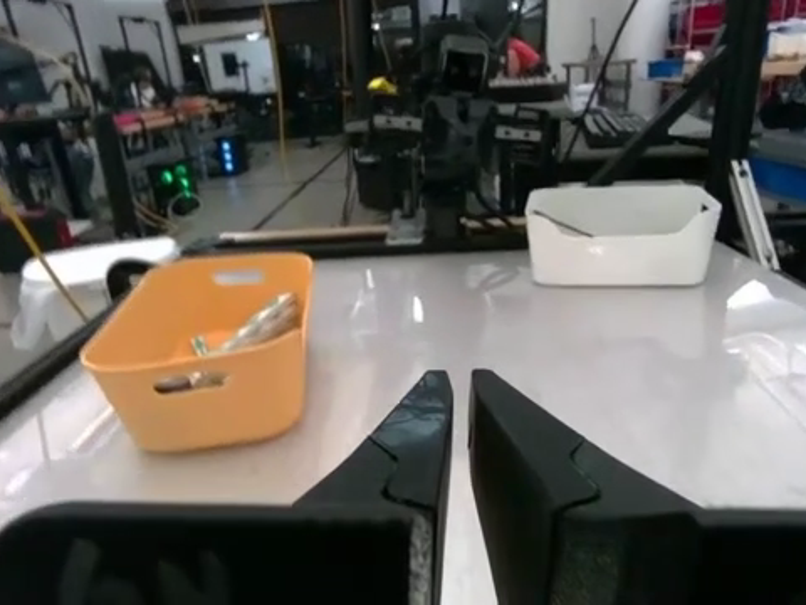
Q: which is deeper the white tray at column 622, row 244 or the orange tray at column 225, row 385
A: The white tray is further away.
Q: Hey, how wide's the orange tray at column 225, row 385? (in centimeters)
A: Probably around 14.4 cm.
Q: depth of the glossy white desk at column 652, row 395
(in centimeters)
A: Estimated at 39.0 cm.
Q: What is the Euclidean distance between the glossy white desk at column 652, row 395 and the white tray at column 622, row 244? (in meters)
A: roughly 0.214 m
